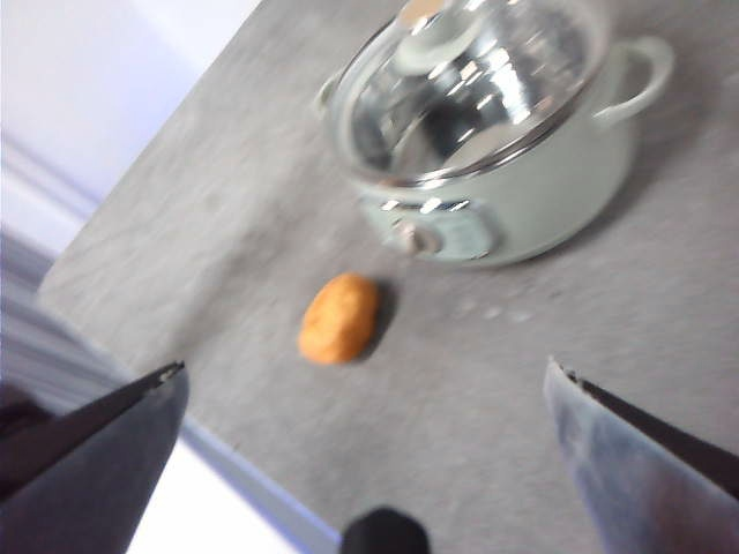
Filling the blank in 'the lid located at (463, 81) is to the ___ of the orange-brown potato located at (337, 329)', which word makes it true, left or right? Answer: right
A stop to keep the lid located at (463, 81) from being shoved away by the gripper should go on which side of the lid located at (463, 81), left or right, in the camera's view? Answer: right
